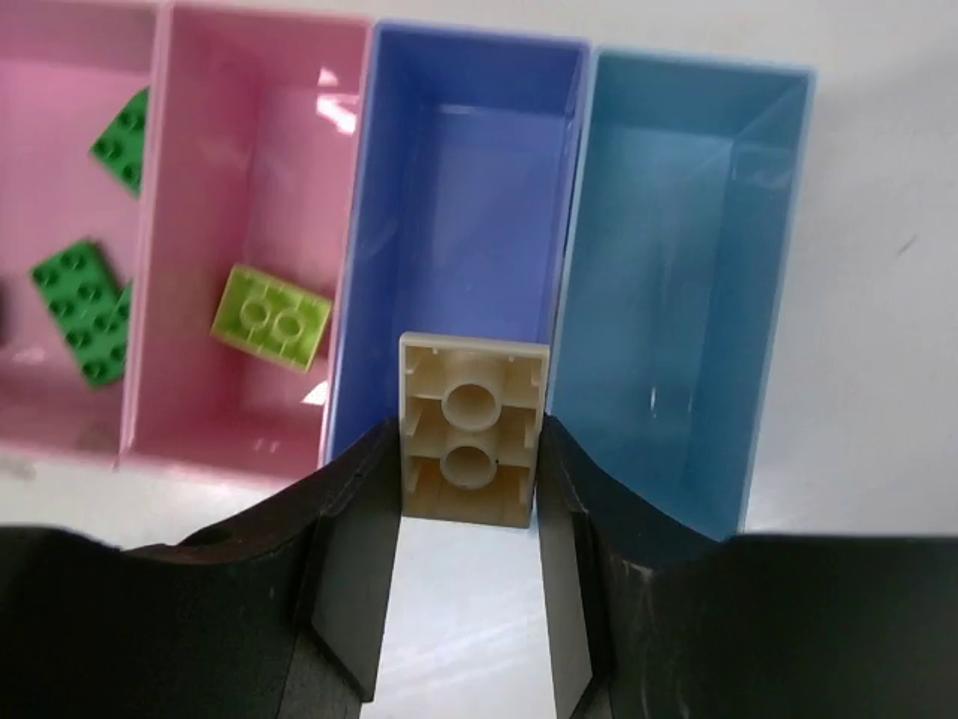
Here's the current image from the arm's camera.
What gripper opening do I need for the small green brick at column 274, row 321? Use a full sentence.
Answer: The small green brick at column 274, row 321 is roughly 4.5 centimetres across.
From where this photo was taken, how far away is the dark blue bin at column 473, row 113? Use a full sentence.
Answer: The distance between the lens and the dark blue bin at column 473, row 113 is 26.4 centimetres.
